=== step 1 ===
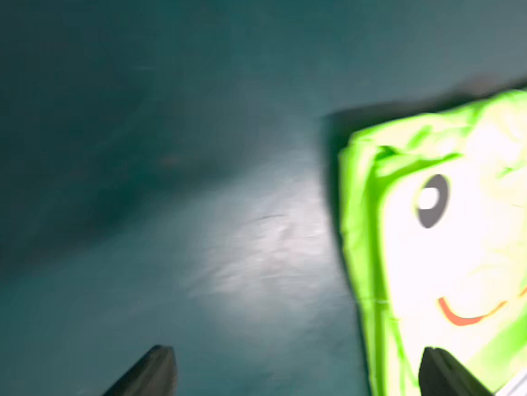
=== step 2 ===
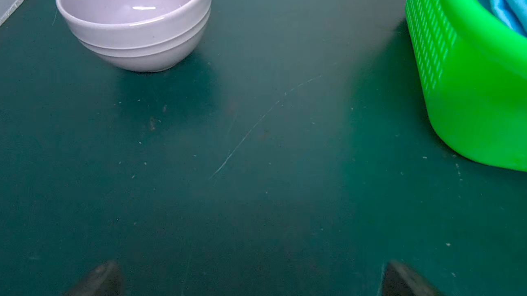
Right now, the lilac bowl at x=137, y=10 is 0.256 m from the gripper tips.
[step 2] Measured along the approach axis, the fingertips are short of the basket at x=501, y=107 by 0.071 m.
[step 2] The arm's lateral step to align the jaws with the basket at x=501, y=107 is 0.131 m right.
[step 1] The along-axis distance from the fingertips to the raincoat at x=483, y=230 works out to 0.097 m.
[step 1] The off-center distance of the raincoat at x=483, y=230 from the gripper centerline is 0.113 m right.
